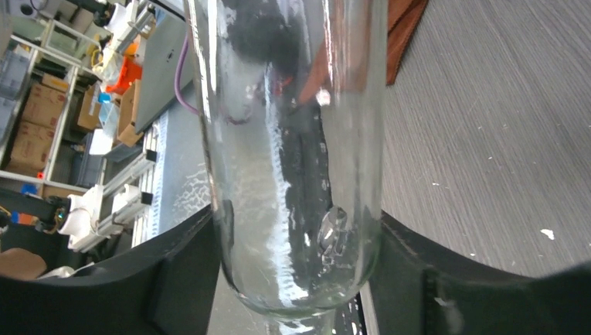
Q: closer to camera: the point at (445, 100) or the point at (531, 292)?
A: point at (531, 292)
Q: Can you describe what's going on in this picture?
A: A clear, rounded transparent object is held upright between two dark gripper fingers above a grey surface. On the left, the view is tilted and shows a cluttered area with metal shelving, cardboard boxes and assorted items. A piece of reddish-brown material is visible near the top.
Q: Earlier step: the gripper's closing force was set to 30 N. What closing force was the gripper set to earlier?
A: 30 N
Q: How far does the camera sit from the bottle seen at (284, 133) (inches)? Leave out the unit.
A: 3.5
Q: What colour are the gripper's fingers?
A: Black
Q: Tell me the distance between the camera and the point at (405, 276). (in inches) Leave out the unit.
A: 3.5
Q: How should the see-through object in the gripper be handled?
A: Grip it gently but securely and set it down slowly, since it looks smooth and could be breakable.
